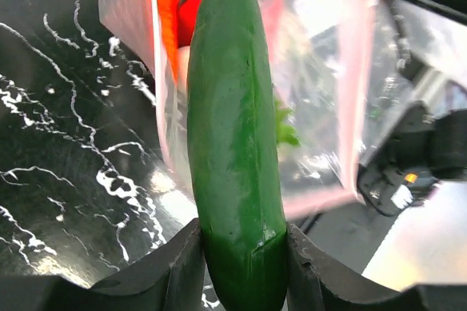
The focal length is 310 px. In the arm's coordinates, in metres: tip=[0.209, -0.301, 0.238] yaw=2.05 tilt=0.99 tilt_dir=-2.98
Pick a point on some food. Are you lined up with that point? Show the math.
Food: at (231, 109)
Spot straight below the gripper: (161, 211)
Offset right in the picture: about -0.022 m (measured in the arm's xy plane; from this camera angle, the point appears right of the landing spot)
Offset up in the picture: about 0.044 m
Picture right, in the arm's axes = (cos(yaw), sin(yaw)) = (cos(2.05), sin(2.05)) = (-0.461, 0.887)
Picture up, in the arm's axes = (-sin(yaw), cos(yaw)) = (-0.887, -0.461)
Move = offset right * picture right + offset up * picture up = -0.022 * (-0.461, 0.887) + 0.044 * (-0.887, -0.461) = (-0.029, -0.040) m
Goal = tip + move = (0.209, -0.301) + (-0.029, -0.040) = (0.180, -0.341) m
Distance to move = sqrt((-0.029)^2 + (-0.040)^2) = 0.049 m
Lined up (within 0.02 m)? 0.049 >= 0.02, so no
